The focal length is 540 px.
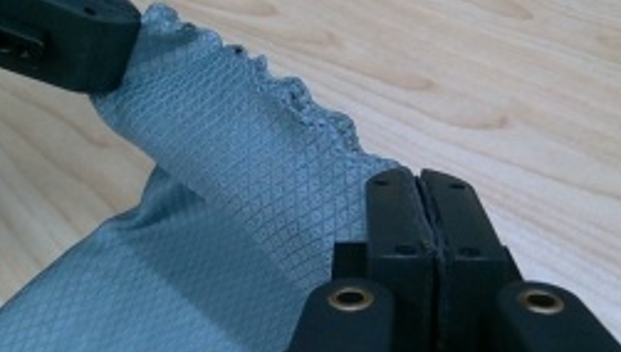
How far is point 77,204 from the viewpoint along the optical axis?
0.202m

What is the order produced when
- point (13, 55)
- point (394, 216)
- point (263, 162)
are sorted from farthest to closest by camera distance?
point (13, 55) > point (263, 162) > point (394, 216)

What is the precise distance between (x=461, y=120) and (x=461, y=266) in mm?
132

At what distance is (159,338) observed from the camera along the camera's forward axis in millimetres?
164

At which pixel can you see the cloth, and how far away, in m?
(218, 149), 0.114 m

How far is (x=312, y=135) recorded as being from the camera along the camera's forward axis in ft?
0.345

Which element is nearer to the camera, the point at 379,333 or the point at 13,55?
the point at 379,333

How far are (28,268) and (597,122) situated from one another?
0.669 feet

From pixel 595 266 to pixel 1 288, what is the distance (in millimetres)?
191

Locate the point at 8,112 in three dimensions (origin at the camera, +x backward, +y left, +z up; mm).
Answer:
(-238, 123, 26)

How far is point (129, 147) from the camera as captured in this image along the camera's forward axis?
215mm

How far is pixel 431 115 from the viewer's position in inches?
7.85

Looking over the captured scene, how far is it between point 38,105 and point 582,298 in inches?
8.71

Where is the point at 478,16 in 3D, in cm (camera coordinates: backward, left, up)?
(-22.8, -7.3, 6.9)

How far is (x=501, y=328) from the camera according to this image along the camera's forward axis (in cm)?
6.6

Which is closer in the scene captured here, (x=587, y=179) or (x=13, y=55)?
(x=13, y=55)

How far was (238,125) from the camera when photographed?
0.114 metres

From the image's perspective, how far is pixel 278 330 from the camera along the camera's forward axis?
0.158 meters
